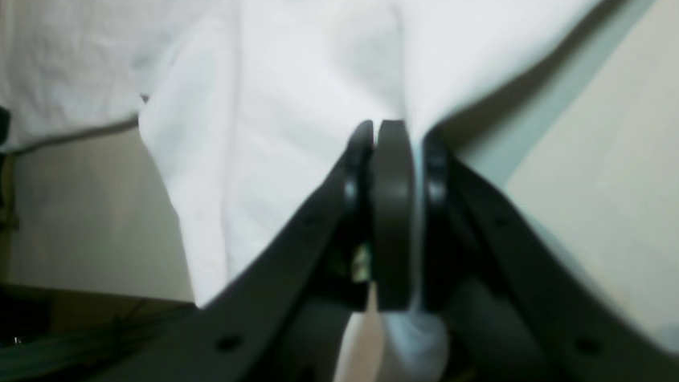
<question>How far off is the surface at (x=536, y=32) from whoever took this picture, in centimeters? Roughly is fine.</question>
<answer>About 10 centimeters.</answer>
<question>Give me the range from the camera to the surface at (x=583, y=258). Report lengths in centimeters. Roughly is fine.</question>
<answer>About 11 centimeters.</answer>
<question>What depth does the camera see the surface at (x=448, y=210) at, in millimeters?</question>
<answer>About 92 millimeters.</answer>
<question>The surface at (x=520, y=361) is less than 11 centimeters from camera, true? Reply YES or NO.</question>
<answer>YES.</answer>
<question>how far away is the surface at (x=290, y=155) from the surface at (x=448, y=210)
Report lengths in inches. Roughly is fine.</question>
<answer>About 3 inches.</answer>
